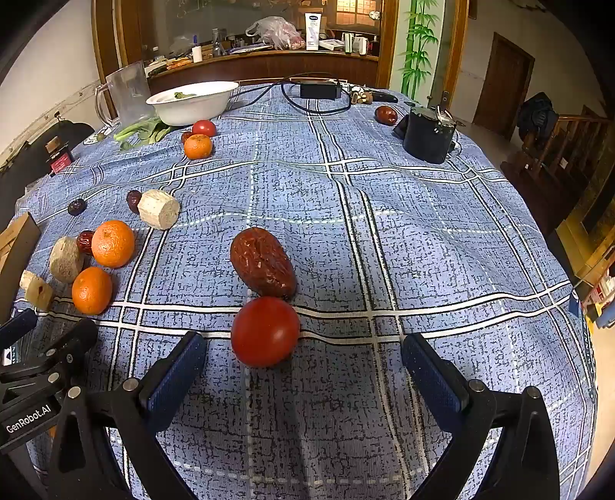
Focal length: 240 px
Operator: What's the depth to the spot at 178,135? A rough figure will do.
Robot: Approximately 11 in.
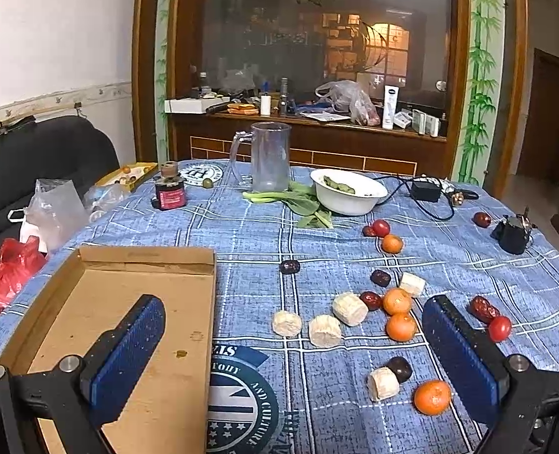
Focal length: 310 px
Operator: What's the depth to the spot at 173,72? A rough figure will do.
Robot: Approximately 48 in.
